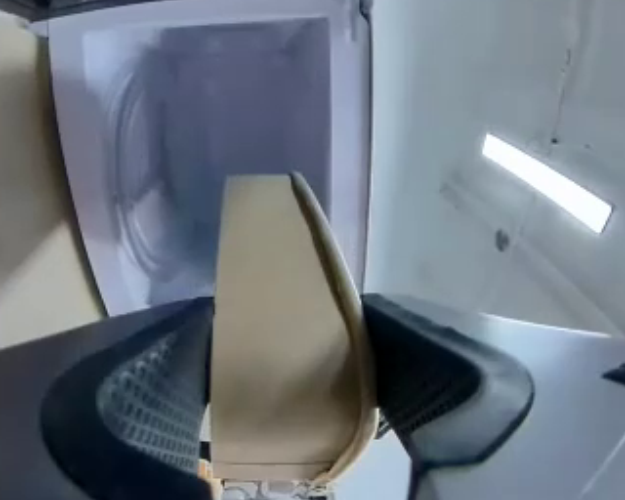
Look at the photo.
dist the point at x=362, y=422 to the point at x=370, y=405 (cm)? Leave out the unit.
0.6

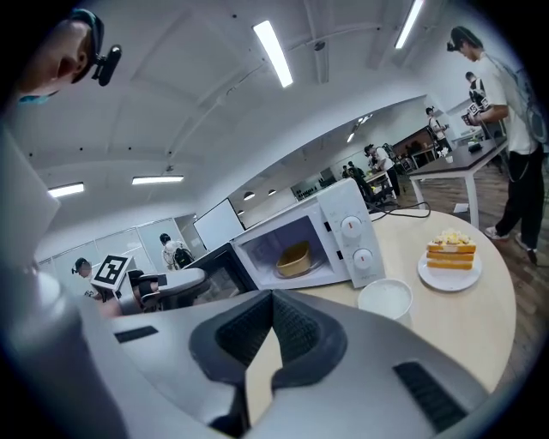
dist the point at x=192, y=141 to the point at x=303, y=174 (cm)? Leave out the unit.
321.8

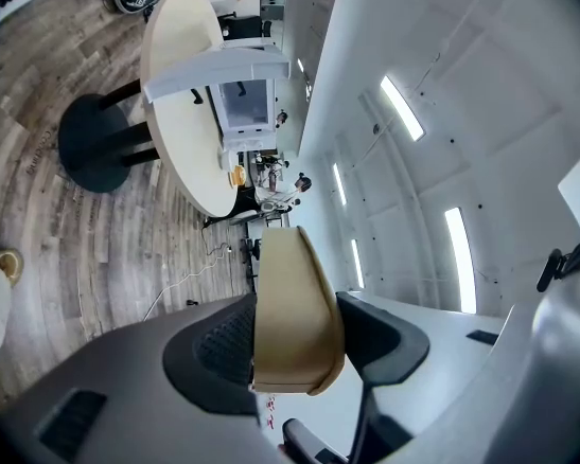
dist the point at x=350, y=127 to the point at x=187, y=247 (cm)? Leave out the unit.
445.6

